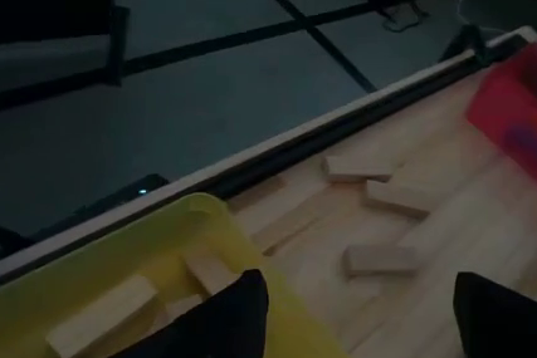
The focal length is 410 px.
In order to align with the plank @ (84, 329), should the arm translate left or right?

left

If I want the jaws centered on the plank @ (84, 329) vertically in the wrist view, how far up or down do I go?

down by 10.9 cm

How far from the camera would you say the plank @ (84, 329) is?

27.8 cm

